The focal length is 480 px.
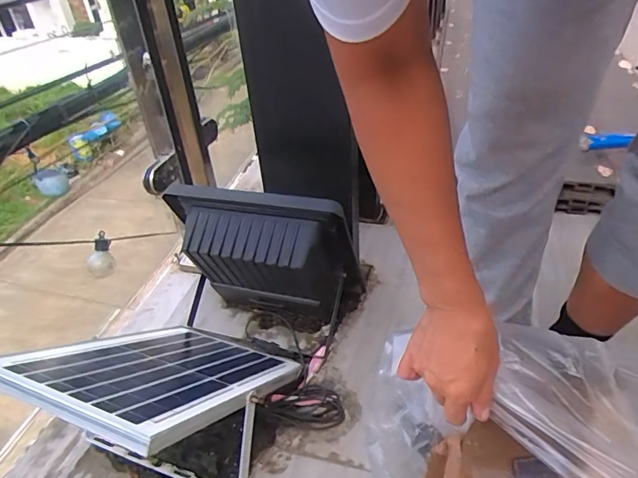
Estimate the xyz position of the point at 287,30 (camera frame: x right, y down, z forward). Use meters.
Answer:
(-0.041, -0.268, 0.640)

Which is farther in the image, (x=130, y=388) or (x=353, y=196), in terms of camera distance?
(x=353, y=196)

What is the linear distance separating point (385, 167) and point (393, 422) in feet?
1.030

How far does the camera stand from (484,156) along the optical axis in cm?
46.6

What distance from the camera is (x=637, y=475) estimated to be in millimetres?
353

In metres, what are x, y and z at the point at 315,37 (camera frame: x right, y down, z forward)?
(-0.005, -0.264, 0.653)

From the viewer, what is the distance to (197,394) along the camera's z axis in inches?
19.88

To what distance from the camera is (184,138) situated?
777 mm

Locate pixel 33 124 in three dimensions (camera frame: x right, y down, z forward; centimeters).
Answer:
(-61.2, -24.3, 103.5)

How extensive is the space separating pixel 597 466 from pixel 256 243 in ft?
1.518

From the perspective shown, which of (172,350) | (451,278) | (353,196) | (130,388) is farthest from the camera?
(353,196)

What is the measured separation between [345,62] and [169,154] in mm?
497

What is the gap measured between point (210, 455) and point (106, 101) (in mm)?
928

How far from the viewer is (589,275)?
1.908 feet

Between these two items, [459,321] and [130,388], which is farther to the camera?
[130,388]

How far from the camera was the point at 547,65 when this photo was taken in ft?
1.338

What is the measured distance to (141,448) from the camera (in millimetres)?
379

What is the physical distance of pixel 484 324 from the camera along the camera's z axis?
0.382 metres

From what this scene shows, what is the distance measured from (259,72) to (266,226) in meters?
0.208

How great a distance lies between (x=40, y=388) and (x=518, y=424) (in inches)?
16.89

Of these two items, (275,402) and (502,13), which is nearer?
(502,13)

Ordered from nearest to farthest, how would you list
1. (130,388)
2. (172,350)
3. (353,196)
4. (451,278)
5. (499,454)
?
(451,278) < (499,454) < (130,388) < (172,350) < (353,196)

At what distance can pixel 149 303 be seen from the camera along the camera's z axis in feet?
2.784
